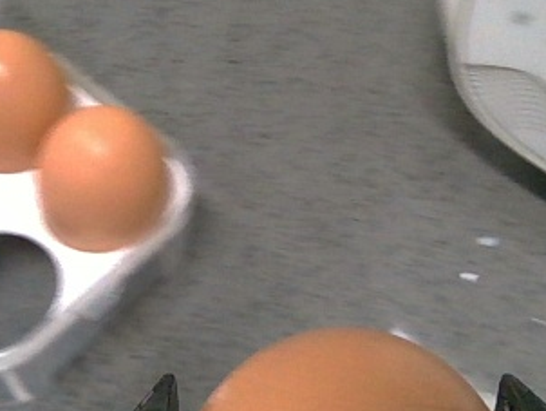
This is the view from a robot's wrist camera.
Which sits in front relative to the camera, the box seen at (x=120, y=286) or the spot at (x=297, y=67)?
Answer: It's the box seen at (x=120, y=286).
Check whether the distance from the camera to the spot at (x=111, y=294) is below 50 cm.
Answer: Yes.
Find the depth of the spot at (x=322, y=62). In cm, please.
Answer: I'd say 32.8 cm.
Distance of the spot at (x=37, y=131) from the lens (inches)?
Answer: Approximately 9.2 in.
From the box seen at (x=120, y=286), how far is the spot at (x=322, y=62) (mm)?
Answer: Straight line: 155 mm.
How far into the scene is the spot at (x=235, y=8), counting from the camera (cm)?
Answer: I'd say 34.9 cm.
